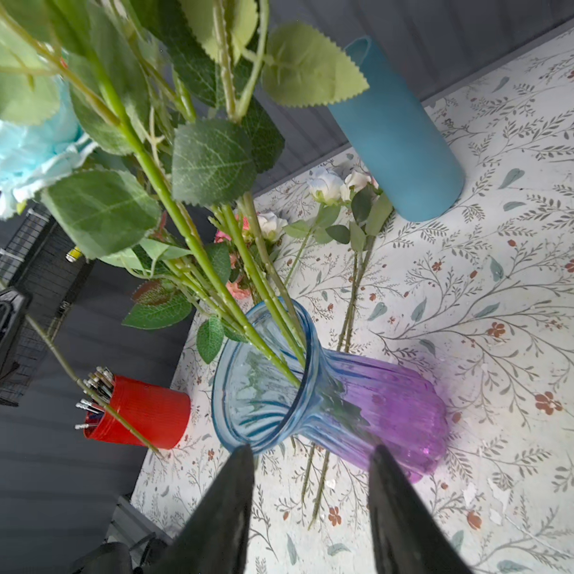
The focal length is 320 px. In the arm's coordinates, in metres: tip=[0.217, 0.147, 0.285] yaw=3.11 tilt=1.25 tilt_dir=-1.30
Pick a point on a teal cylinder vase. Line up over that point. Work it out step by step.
Teal cylinder vase: at (383, 120)
Where the gripper would land: (533, 517)
Error right in the image ≈ 0.018 m (as if seen from straight overhead; perspective puts the point's pixel left of the landing spot)
Error up in the image ≈ 0.317 m
Image right, in the arm's axes = (cos(yaw), sin(yaw)) = (cos(3.11), sin(3.11)) = (-1.000, 0.032)
Image up, in the arm's axes = (-sin(yaw), cos(yaw)) = (-0.032, -1.000)
Move = error right * image right + error up * image up = 0.018 * (-1.000, 0.032) + 0.317 * (-0.032, -1.000) = (-0.028, -0.316) m
New position = tip + move = (0.217, 0.147) + (-0.028, -0.316) = (0.189, -0.169) m
Distance to move = sqrt((-0.028)^2 + (-0.316)^2) = 0.317 m
Lined up before moving (within 0.02 m)? 0.317 >= 0.02, so no
